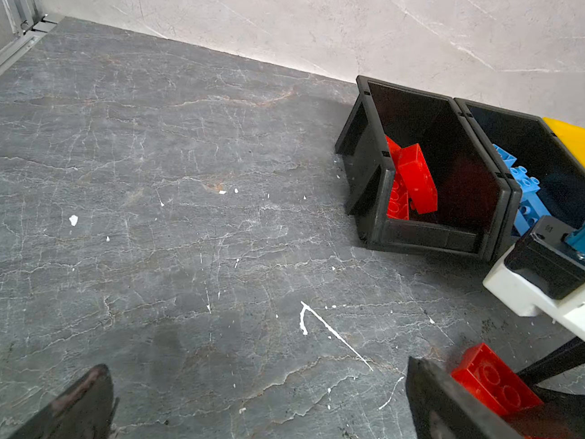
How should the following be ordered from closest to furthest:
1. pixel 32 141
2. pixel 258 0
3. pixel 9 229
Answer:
pixel 9 229
pixel 32 141
pixel 258 0

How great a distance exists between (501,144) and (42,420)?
1.628ft

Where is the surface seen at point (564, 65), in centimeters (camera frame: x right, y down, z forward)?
(44.8, -24.0, 54.3)

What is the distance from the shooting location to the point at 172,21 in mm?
454

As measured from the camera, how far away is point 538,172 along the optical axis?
0.38 m

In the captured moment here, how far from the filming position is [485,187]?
299 millimetres

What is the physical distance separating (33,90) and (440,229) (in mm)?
444

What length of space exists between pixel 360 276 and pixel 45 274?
0.26 m

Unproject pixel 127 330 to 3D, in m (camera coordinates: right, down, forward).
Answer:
(-0.116, 0.073, 0.204)

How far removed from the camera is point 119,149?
11.61 inches

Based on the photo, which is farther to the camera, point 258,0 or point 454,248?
point 258,0

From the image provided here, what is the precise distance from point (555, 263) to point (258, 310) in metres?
0.18

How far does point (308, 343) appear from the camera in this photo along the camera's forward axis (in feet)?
0.78

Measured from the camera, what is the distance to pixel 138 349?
0.656 ft

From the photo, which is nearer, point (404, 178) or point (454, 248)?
point (454, 248)

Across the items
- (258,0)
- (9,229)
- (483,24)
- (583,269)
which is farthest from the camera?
(483,24)

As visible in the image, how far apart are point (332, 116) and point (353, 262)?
222mm

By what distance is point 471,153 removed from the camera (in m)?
0.32

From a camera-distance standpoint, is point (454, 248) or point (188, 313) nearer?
point (188, 313)

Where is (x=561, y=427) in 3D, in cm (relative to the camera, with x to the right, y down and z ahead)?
(14.2, 10.4, 17.8)

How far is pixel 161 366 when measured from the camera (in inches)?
7.82

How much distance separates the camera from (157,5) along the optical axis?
43.7 centimetres

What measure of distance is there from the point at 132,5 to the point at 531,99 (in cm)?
69.7
